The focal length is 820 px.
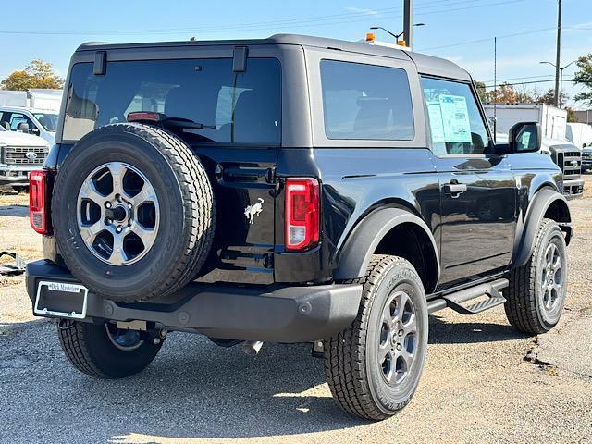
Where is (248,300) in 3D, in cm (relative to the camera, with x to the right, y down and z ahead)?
(-22, 37, 387)

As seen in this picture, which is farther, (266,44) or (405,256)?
(405,256)

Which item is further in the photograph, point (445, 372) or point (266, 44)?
point (445, 372)

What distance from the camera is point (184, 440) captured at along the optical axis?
408 cm

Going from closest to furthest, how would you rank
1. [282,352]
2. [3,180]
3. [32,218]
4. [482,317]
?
[32,218] < [282,352] < [482,317] < [3,180]

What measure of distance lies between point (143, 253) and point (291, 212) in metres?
0.71

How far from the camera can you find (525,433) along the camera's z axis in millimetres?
4152

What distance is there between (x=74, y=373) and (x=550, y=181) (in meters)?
3.82

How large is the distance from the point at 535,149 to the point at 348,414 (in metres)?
2.48

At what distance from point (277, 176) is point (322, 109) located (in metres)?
0.47

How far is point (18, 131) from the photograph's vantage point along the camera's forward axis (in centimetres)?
1861

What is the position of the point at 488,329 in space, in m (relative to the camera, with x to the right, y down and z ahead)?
(1.52, 0.85, 6.47)

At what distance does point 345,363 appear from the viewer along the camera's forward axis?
13.5 feet

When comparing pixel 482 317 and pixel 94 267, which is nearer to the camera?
pixel 94 267

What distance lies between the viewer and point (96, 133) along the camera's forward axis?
393 centimetres

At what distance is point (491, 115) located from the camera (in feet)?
89.5

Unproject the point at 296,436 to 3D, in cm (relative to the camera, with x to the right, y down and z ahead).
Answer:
(0, 108, 414)

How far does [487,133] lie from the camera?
230 inches

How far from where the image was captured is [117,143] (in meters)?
3.83

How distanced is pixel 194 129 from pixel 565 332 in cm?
359

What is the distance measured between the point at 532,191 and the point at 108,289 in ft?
11.5

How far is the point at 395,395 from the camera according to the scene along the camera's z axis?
172 inches

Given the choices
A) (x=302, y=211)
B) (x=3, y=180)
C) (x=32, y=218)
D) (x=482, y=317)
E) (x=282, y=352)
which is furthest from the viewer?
(x=3, y=180)
